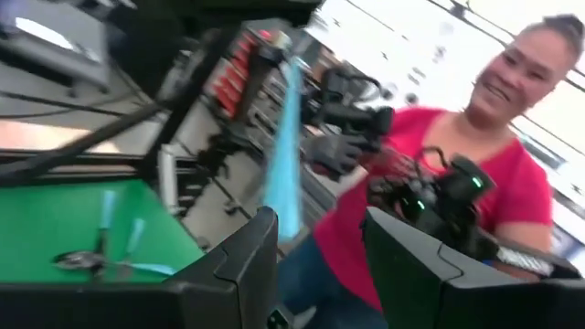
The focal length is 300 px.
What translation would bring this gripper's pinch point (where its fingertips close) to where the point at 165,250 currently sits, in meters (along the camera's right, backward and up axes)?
(-0.248, -0.434, -0.134)

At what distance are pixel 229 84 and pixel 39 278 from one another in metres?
3.876

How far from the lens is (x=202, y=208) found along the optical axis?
2.284 metres

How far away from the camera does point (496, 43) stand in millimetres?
2533

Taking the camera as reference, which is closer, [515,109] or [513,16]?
[515,109]

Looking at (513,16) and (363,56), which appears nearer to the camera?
(513,16)

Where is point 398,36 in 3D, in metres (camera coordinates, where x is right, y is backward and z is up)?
(1.046, -2.985, 1.335)

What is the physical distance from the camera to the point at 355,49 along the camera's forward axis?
3.268 m

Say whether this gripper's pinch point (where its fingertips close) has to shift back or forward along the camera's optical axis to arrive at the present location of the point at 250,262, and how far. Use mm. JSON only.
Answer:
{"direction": "back", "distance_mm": 46}

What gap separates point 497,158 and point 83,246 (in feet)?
2.760

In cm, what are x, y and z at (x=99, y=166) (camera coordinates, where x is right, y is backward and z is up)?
(-39.1, -58.6, 0.2)

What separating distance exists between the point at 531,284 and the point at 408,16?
11.345 ft

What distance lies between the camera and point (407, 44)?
292.2 centimetres

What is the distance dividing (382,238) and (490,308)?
40 mm

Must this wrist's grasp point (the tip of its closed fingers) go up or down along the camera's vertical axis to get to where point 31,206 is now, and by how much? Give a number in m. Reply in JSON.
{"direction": "down", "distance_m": 0.040}

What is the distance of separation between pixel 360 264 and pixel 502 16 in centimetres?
283.3

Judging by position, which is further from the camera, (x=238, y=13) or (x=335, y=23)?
(x=335, y=23)

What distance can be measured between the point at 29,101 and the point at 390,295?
2.658ft

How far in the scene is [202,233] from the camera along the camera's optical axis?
205.9cm

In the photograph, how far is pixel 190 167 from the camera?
82.8 centimetres

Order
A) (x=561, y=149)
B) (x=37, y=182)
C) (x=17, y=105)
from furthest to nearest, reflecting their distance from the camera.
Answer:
(x=561, y=149) → (x=17, y=105) → (x=37, y=182)

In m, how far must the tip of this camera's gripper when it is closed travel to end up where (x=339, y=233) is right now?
0.743

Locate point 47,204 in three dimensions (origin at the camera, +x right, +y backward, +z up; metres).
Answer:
(-0.393, -0.466, -0.058)

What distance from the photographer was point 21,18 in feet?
2.315

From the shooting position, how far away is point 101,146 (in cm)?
63.9

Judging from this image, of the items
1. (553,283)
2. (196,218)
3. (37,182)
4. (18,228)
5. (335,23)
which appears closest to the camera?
(553,283)

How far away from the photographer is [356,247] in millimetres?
789
